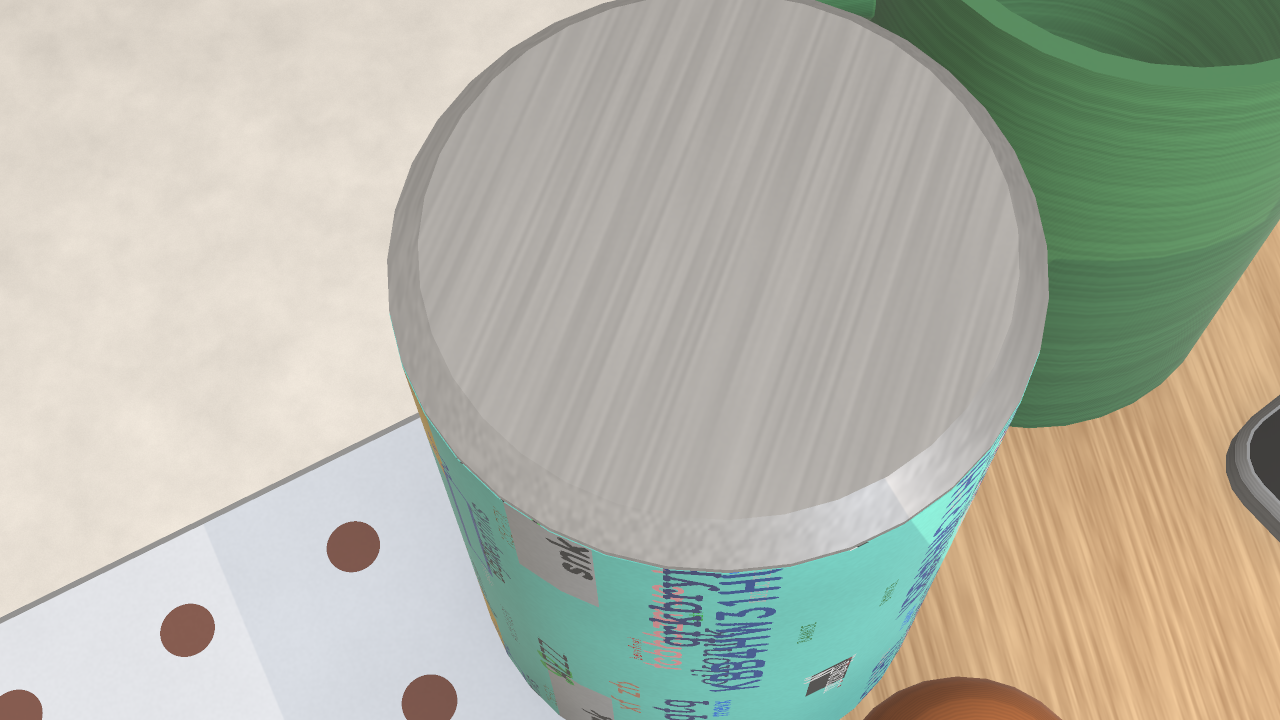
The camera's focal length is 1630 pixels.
How far does the camera sit from the can at (713, 347)? Tell me briefly. Answer: Around 17 cm.
If I'm looking through this camera, how far away is the spot at pixel (1165, 484)? Tell me briefly. Answer: About 28 cm.
please estimate depth for the spot at pixel (575, 522)
Answer in a sentence. Answer: Its depth is about 17 cm.
